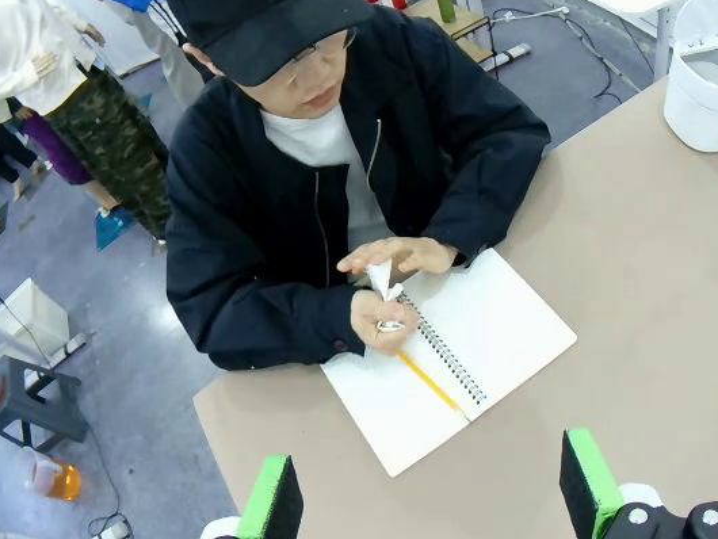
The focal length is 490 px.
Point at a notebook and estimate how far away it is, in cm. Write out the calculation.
Pixel: (488, 333)
Endpoints: (353, 417), (526, 284)
Size in pixels = sqrt((526 - 353)**2 + (417 - 284)**2) = 218 px
Actual size ~ 27.7 cm
Depth = focal length * actual size / size in pixels = 490 * 27.7 / 218 = 62.3 cm
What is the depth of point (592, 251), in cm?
60.9
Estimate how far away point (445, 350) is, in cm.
60.5
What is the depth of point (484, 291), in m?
0.625
